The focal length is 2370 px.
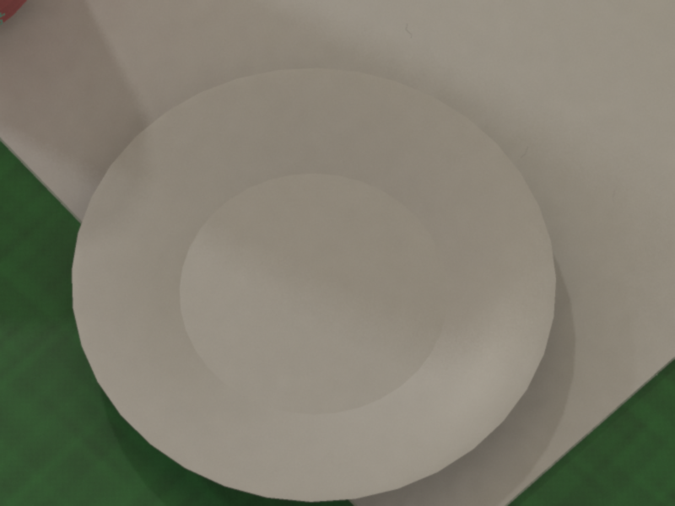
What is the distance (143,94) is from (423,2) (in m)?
0.106

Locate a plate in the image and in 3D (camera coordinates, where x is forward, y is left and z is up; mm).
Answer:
[313,284], at (791, 8, -11)

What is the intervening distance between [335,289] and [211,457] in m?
0.077

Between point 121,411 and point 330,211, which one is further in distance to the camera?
point 330,211

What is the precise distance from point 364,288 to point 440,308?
0.085 ft

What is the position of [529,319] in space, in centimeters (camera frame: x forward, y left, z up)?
(77.5, -6.3, -2.2)

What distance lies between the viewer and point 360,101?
81.2 cm

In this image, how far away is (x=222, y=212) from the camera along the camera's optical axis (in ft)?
2.634

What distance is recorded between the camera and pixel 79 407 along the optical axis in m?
0.776

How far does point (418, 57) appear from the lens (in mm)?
837

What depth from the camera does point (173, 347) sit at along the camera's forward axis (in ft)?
2.545

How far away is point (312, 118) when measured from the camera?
31.95 inches

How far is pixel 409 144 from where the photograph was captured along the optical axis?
808 mm

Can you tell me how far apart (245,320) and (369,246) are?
4.9 centimetres

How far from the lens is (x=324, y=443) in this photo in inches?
29.86

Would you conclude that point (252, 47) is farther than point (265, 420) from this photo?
Yes

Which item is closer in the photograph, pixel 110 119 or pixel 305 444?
pixel 305 444

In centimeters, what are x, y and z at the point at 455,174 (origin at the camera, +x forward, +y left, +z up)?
(80.2, -4.0, 2.6)
